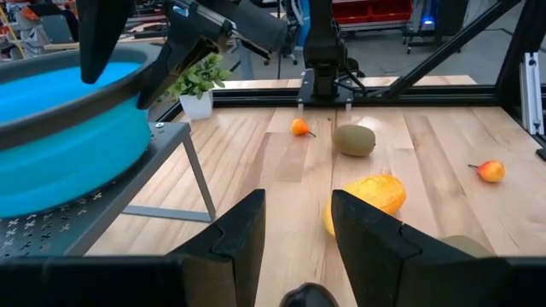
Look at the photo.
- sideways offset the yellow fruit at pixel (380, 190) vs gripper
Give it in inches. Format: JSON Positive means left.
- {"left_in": -4.7}
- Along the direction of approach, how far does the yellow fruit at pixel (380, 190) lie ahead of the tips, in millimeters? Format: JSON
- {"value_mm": 210}
